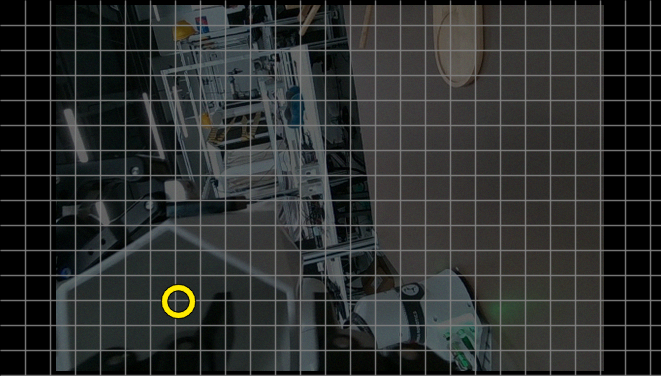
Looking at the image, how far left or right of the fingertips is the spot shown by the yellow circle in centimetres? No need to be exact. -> 4 cm to the left.
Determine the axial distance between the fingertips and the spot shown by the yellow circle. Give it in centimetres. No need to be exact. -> About 1 cm.
